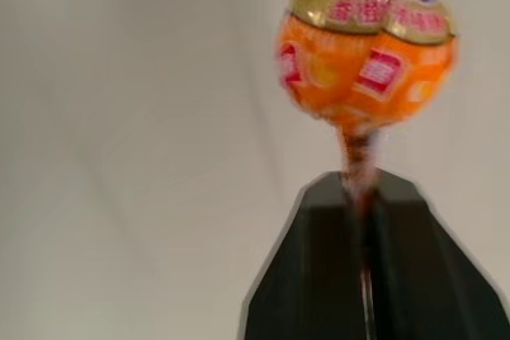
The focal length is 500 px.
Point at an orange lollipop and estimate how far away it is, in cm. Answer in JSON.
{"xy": [368, 37], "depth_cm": 7.7}
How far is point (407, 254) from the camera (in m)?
0.071
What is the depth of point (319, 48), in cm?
7.9
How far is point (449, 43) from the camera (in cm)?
8.4
